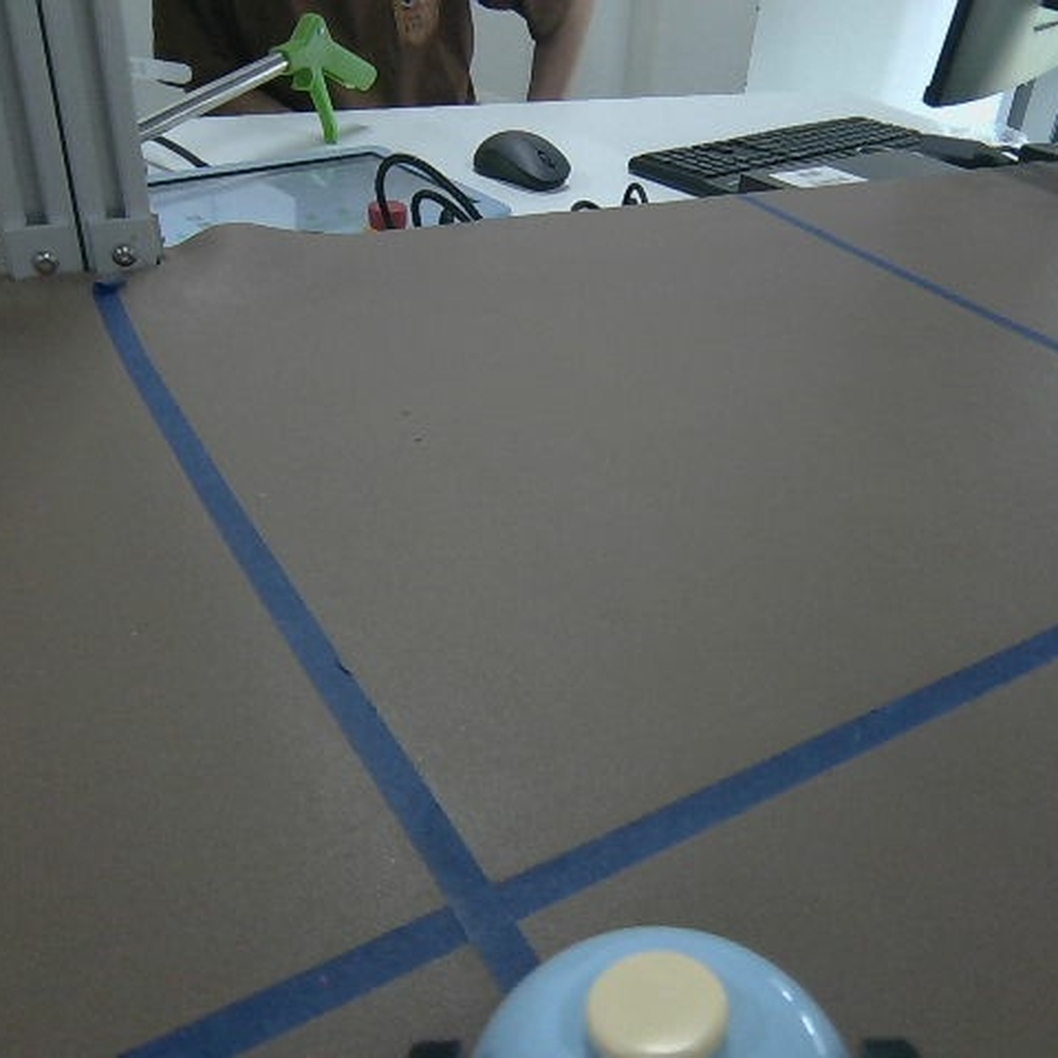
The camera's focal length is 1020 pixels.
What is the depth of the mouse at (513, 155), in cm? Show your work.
Real size ≈ 8.7 cm
Endpoints: (482, 145), (567, 173)
Apparent size = √((567 − 482)² + (173 − 145)²) = 89 px
Distance from the camera = focal length × real size / apparent size = 1020 × 8.7 / 89 = 99.7 cm
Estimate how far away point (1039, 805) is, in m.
0.253
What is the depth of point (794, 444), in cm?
39.8
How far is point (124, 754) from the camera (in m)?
0.239
